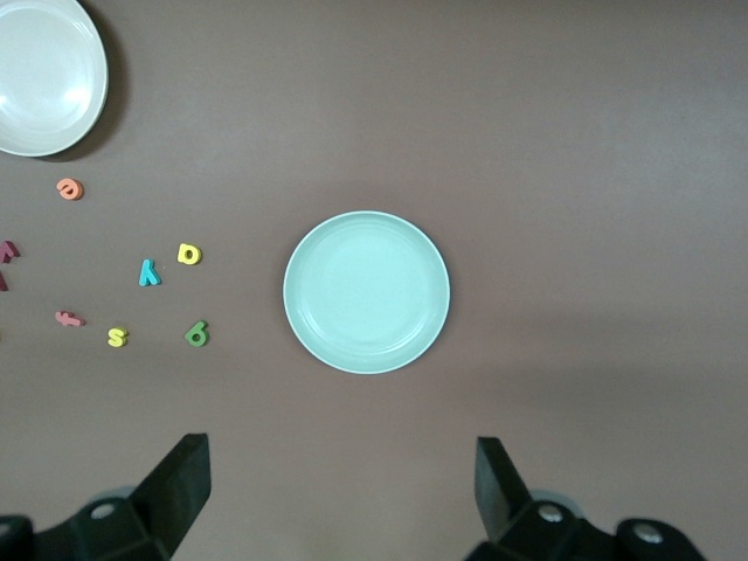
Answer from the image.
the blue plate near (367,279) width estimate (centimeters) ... 20
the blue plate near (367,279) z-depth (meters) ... 0.56
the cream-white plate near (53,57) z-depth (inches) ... 21
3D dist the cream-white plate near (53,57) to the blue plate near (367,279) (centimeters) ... 46
